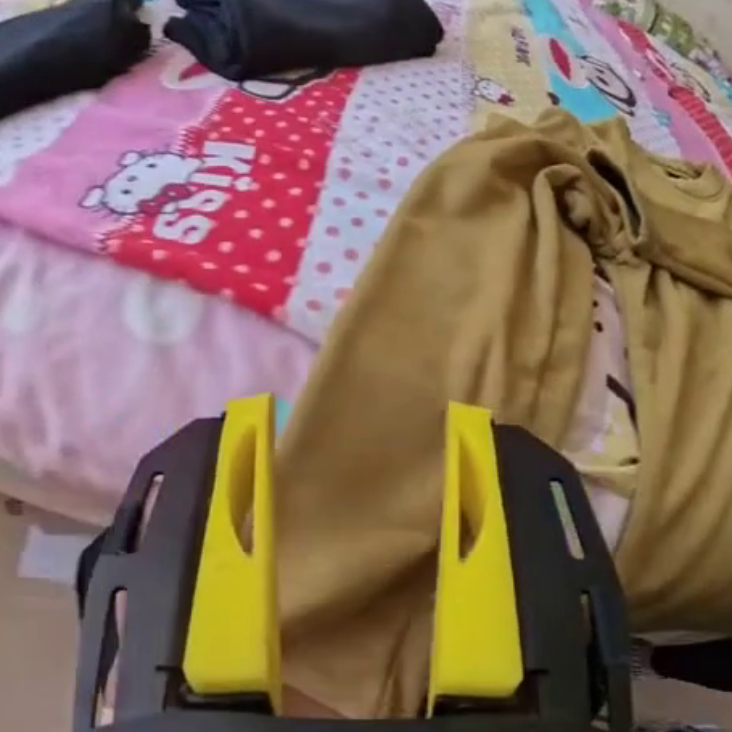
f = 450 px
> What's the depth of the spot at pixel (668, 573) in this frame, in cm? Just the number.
22.2
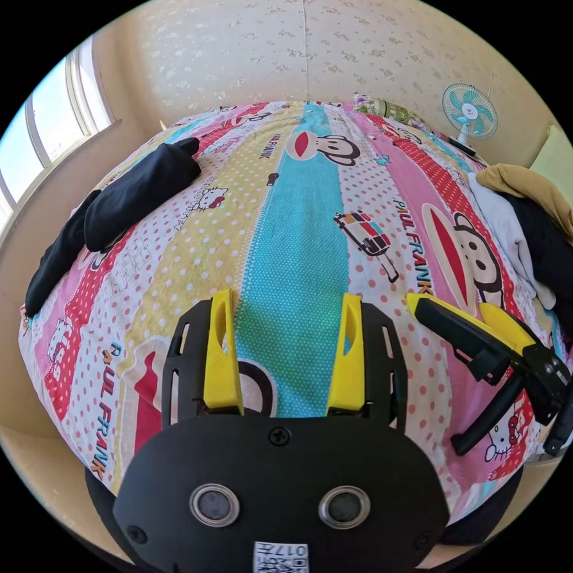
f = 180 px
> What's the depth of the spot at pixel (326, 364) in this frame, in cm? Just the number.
13.6
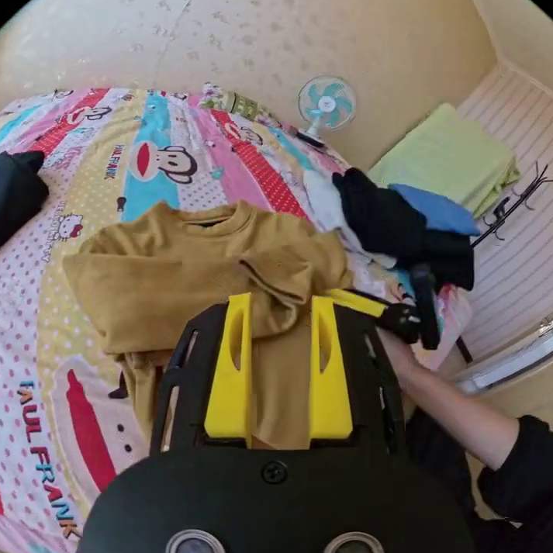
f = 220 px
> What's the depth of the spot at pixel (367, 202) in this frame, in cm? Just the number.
52.6
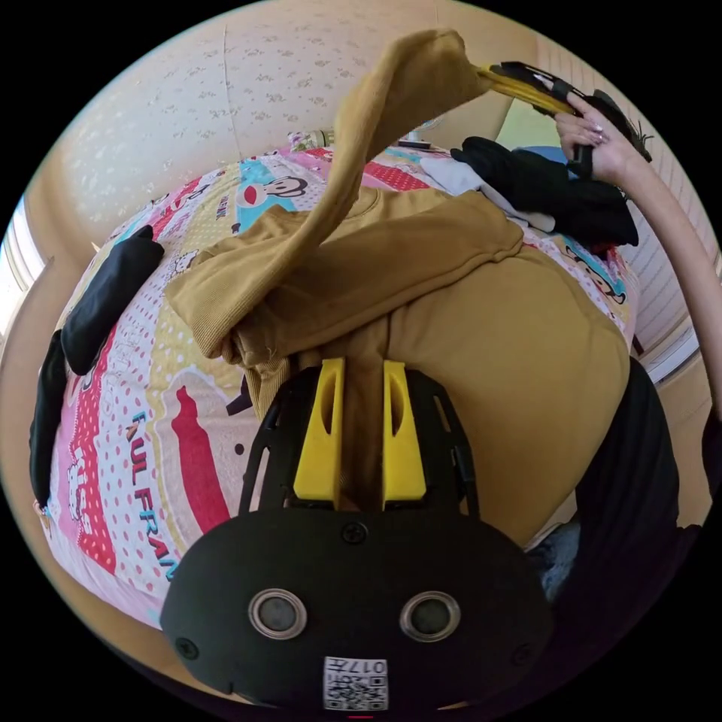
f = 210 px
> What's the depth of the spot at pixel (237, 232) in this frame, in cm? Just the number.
26.5
